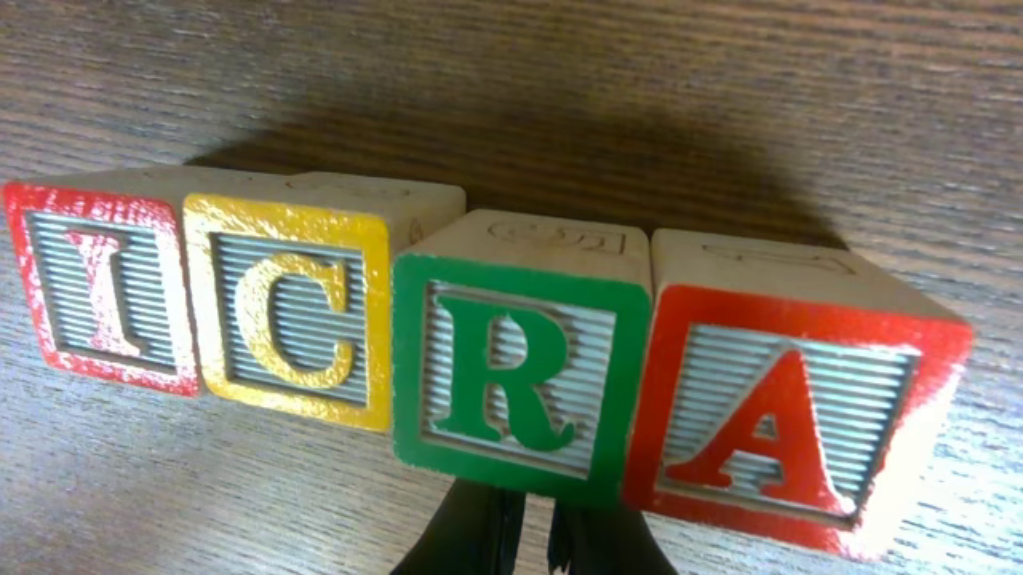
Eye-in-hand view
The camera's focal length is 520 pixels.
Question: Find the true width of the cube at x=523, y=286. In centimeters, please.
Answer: Roughly 3.0 centimetres.

